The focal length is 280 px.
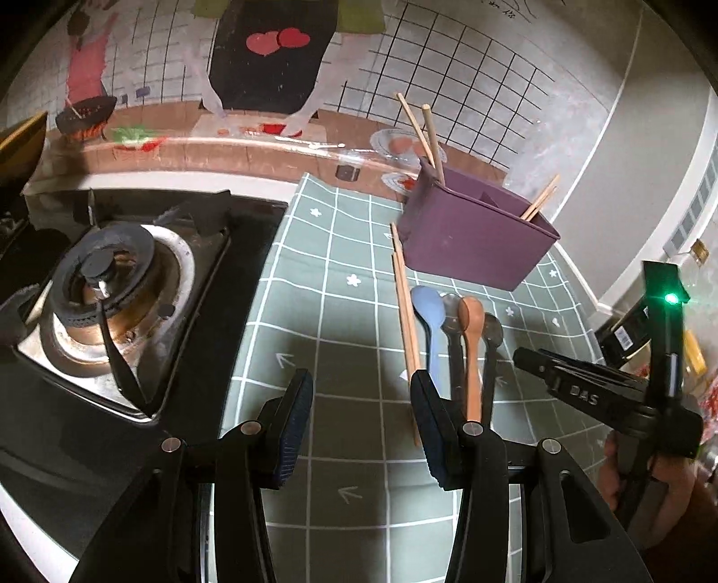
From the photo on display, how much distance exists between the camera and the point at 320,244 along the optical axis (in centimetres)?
29.1

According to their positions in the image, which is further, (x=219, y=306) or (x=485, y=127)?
(x=485, y=127)

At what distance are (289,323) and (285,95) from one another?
1.014 feet

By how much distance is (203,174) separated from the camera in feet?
1.11

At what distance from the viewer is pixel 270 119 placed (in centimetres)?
31.1

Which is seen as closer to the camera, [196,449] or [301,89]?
[196,449]

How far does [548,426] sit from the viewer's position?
209 mm

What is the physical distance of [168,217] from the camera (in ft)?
0.61

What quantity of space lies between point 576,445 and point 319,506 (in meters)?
0.27

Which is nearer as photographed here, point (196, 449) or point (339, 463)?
point (196, 449)

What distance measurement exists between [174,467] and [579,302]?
1.616ft

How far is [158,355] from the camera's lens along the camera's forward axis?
0.502ft

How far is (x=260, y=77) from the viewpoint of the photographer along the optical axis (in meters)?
0.26

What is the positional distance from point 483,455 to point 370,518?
11.8cm

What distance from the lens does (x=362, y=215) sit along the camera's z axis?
0.36 m

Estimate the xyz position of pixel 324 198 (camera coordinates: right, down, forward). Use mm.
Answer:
(-48, -138, 343)

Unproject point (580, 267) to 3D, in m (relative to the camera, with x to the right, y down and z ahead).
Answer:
(0.373, -0.062, 0.357)

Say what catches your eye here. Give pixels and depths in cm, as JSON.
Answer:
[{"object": "chopsticks", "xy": [406, 327], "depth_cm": 24.2}]
